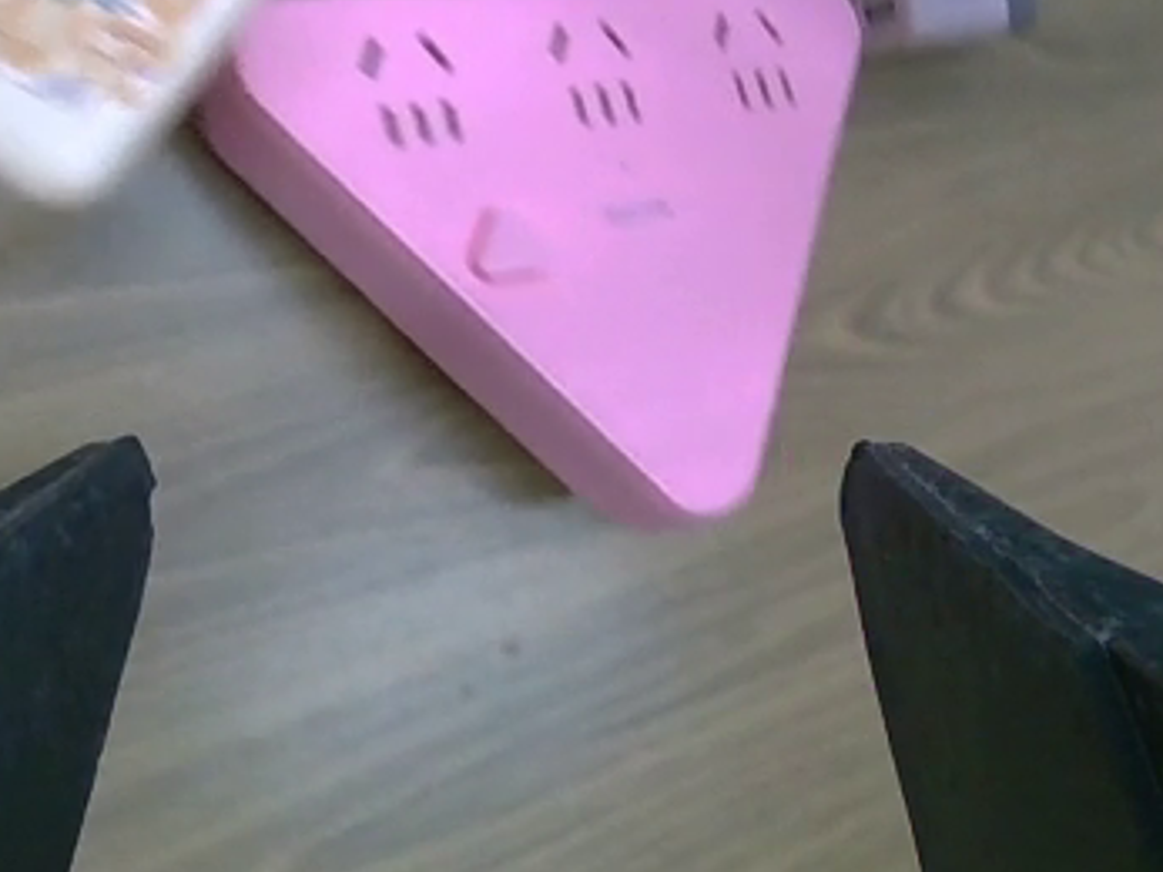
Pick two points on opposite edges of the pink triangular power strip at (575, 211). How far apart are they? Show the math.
True size ≈ 12.8 cm
Edge pixels: (202, 123), (806, 266)
Apparent size = √((806 − 202)² + (266 − 123)²) = 621 px
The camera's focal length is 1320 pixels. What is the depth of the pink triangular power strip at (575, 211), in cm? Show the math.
Distance = focal length × true size / apparent size = 1320 × 12.8 / 621 = 27.2 cm
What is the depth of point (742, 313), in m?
0.27
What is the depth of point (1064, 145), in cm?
38.6
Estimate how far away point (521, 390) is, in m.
0.26
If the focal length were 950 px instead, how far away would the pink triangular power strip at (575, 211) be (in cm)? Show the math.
Distance = focal length × true size / apparent size = 950 × 12.8 / 621 = 19.6 cm
